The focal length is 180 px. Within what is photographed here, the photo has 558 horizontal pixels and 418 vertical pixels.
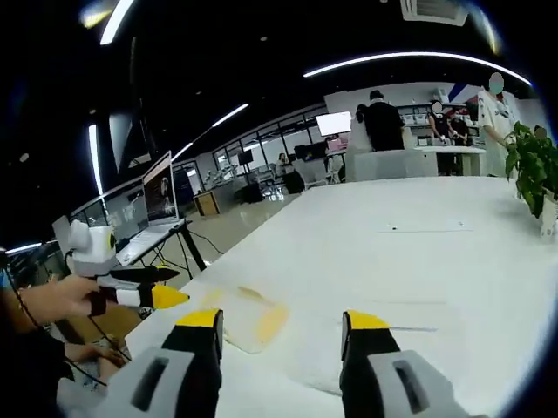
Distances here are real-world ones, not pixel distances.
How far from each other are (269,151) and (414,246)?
5.423 meters

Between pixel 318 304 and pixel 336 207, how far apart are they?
45.7 cm

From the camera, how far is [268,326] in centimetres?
26.9

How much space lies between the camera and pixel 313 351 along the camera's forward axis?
20.4cm

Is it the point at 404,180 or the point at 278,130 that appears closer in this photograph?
the point at 404,180

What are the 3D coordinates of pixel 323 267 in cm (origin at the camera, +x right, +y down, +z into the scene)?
(9.3, 9.9, 37.6)

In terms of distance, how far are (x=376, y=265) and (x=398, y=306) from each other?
0.382 ft

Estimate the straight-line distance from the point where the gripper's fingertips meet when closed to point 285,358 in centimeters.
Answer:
15.7

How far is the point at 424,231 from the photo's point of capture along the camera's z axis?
35.3cm

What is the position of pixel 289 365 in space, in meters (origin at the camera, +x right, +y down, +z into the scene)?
(0.012, 0.195, 0.193)

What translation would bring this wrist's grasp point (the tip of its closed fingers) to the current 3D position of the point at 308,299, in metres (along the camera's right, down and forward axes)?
(0.039, 0.084, 0.179)

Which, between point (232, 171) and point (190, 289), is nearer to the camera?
point (190, 289)

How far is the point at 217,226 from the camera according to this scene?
342.0 cm

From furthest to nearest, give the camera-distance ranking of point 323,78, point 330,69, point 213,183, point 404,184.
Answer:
point 213,183 > point 323,78 > point 330,69 > point 404,184

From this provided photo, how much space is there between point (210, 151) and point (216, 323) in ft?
20.538

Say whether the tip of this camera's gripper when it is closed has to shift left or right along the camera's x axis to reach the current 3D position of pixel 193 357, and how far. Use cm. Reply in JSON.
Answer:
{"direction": "left", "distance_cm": 4.8}

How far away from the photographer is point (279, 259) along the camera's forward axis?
18.12 inches

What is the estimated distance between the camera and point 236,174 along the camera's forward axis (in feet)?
16.403

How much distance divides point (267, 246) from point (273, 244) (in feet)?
0.064

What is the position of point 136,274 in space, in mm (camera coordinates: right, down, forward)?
(-227, 84, 215)

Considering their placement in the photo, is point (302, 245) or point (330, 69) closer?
point (302, 245)

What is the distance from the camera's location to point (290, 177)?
13.617ft

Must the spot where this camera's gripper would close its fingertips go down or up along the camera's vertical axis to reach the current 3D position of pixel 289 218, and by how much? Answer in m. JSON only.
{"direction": "up", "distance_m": 0.069}

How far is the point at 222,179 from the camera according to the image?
4.922 meters

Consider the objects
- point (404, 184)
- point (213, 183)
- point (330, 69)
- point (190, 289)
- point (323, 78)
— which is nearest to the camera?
point (190, 289)

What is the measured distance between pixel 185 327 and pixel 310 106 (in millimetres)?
5534

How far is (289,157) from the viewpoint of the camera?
4816 mm
